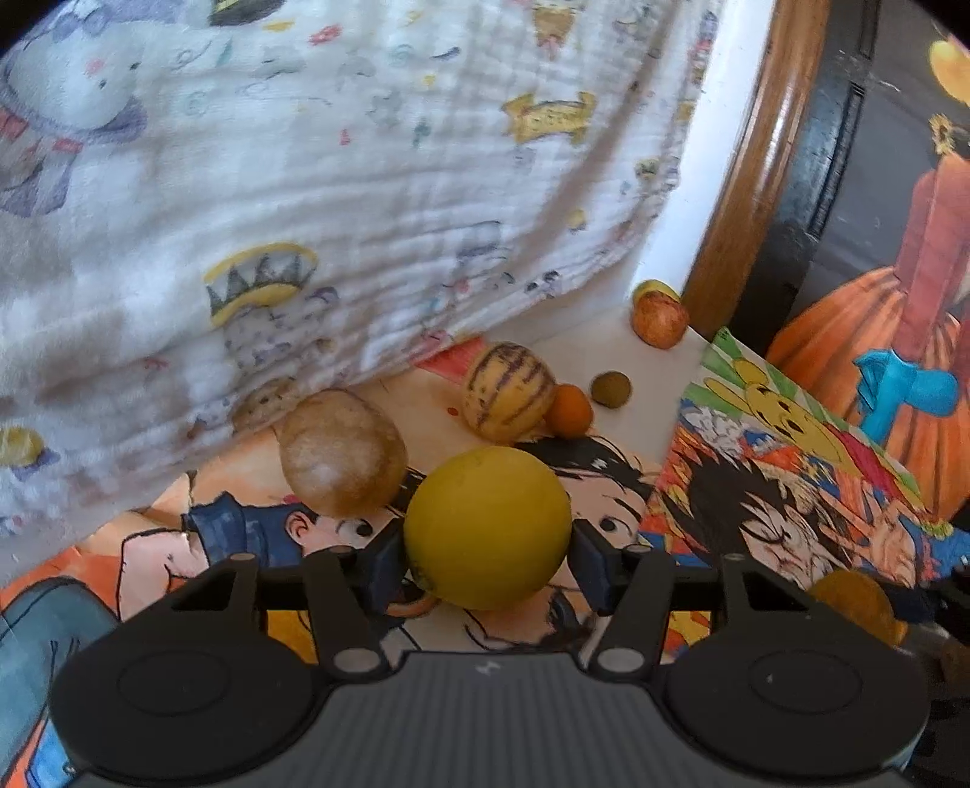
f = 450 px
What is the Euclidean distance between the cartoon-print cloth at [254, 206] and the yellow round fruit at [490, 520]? 99 millimetres
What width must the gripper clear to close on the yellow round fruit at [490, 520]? 48 millimetres
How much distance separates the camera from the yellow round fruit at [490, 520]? 117 millimetres
